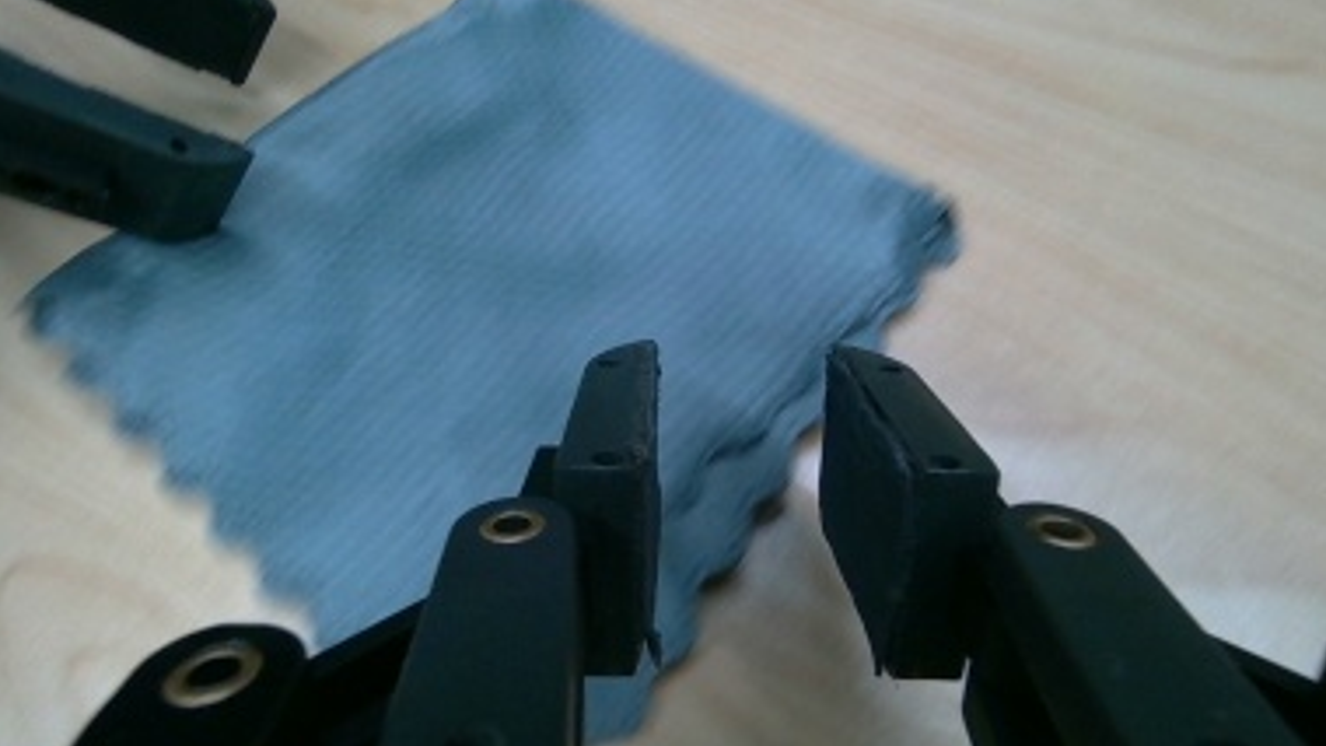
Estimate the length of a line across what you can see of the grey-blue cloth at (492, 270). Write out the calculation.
Actual span: about 13.1 cm
Opposite edges: (278, 593), (644, 42)
Span in the image = sqrt((644 - 278)^2 + (593 - 42)^2) = 661 px
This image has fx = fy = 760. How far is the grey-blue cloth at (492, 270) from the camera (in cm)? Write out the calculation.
Depth = focal length * actual span / span in the image = 760 * 13.1 / 661 = 15.1 cm
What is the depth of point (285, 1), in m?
0.19
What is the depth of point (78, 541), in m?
0.12
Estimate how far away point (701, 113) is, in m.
0.16
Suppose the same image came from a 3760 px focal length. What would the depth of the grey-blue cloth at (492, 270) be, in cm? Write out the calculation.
Depth = focal length * actual span / span in the image = 3760 * 13.1 / 661 = 74.5 cm
